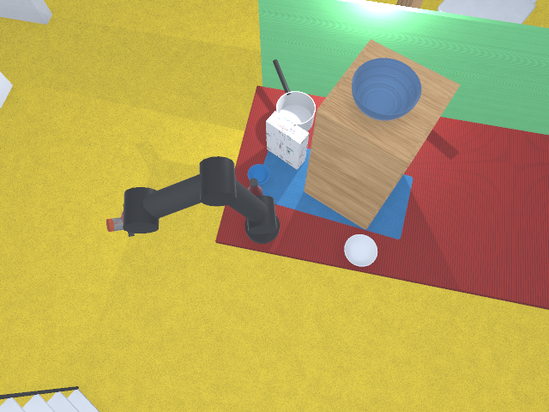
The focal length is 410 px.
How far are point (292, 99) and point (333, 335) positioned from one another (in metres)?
1.24

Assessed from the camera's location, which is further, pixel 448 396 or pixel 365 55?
pixel 448 396

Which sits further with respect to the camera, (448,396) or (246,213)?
(448,396)

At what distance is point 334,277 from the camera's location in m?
2.29

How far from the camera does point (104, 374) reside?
6.951ft

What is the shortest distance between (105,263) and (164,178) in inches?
23.79

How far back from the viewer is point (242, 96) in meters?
2.73

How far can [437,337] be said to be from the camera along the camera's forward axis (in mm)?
2178

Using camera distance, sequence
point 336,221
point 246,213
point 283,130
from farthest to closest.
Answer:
point 336,221 > point 283,130 > point 246,213

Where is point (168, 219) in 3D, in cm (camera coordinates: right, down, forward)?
(-62.4, 7.8, 242.1)

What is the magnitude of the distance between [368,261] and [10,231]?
2.06 meters

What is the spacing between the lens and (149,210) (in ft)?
4.06

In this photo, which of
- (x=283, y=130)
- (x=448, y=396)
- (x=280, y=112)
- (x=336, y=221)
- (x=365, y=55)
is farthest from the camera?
(x=448, y=396)

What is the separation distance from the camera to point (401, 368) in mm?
2124

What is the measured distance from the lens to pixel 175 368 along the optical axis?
212.8cm

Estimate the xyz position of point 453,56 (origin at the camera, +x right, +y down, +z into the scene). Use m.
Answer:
(0.742, -0.621, 1.707)

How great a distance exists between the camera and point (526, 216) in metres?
1.69

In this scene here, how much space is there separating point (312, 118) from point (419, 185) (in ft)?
1.77

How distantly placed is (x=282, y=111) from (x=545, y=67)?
1.09 metres

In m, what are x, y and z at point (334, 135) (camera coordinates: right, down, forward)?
(0.181, -0.211, 1.228)

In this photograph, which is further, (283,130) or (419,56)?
(419,56)

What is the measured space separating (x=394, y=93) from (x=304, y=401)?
159.0 cm

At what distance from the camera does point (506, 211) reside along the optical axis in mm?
1699
